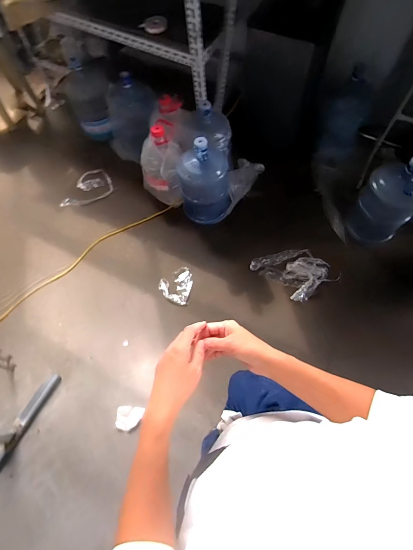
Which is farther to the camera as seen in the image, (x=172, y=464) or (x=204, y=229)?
(x=204, y=229)

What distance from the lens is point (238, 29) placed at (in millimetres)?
1466

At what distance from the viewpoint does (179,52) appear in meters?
1.44

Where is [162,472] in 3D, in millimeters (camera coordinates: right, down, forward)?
(-54, 243, 365)

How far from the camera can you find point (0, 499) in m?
1.18

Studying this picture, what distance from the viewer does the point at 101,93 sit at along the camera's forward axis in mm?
1683

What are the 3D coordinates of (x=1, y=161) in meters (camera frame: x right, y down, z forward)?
(-1.353, -0.746, 1.962)

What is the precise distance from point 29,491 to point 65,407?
31.8 centimetres

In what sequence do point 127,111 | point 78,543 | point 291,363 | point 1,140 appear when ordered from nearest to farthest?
point 291,363
point 78,543
point 127,111
point 1,140

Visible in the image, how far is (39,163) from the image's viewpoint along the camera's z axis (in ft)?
6.42

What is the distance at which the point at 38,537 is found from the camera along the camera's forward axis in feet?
3.72

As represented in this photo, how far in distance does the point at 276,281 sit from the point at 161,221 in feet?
2.46

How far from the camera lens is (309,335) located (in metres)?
1.46

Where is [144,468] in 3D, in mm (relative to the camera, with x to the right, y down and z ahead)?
(-74, 231, 356)

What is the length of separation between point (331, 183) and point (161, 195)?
101.4 centimetres

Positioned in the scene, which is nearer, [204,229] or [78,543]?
[78,543]

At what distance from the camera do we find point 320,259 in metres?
1.54

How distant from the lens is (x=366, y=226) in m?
1.52

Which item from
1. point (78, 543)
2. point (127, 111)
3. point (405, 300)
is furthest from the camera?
point (127, 111)

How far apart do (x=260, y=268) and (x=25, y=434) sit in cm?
131.3

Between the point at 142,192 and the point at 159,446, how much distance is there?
1.86 meters

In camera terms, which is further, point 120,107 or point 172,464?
point 120,107

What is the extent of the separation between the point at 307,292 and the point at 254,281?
26.8 cm
